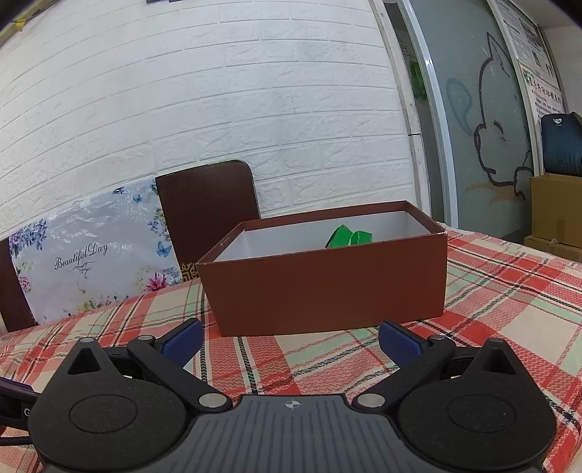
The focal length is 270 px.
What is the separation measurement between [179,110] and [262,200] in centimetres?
29.2

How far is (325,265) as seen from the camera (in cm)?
27.0

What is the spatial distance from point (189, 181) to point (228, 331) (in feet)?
1.173

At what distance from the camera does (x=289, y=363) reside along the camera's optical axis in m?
0.260

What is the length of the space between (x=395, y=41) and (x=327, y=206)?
591mm

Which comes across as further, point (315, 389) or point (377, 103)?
point (377, 103)

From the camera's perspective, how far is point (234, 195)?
0.568 m

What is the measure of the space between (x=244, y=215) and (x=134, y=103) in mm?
386

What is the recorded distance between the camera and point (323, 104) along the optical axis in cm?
60.1

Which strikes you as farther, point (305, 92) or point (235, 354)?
point (305, 92)

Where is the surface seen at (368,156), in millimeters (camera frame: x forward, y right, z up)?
(669, 197, 266)

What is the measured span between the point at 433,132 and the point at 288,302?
2.474 feet

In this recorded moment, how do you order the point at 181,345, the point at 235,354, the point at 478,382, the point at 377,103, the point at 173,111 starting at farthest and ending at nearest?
the point at 377,103 > the point at 173,111 > the point at 235,354 > the point at 181,345 > the point at 478,382

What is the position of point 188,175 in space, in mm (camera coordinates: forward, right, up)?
(531, -228, 173)

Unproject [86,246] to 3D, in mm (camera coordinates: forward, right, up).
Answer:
(479, -472, 24)

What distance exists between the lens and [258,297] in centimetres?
29.8

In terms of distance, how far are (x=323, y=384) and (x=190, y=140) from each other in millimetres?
550

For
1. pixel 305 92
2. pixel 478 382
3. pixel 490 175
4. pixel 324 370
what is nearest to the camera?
pixel 478 382

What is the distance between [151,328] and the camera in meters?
0.379

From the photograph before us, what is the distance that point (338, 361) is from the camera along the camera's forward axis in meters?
0.247

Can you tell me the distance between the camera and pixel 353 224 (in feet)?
1.415

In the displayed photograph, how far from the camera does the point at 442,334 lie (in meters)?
0.242

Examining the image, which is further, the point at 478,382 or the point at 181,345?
the point at 181,345
